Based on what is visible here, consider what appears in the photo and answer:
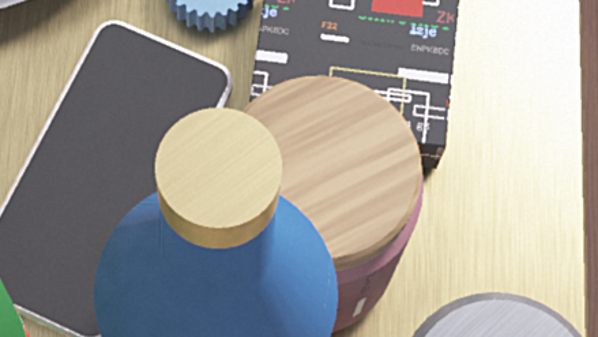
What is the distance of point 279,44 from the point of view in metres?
0.654

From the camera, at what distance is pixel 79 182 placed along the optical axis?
649 millimetres

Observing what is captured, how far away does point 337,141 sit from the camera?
21.80 inches

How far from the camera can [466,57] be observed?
0.689 m

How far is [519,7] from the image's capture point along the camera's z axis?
69.9 cm

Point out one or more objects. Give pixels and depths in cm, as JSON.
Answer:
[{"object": "bottle", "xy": [215, 306], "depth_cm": 40.1}, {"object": "box", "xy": [364, 42], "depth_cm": 65.7}]

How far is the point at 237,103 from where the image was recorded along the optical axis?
0.675 meters

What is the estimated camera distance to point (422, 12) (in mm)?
663

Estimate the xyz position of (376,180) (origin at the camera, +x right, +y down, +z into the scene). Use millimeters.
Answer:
(29, 5, 549)

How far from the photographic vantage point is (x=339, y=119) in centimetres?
55.7
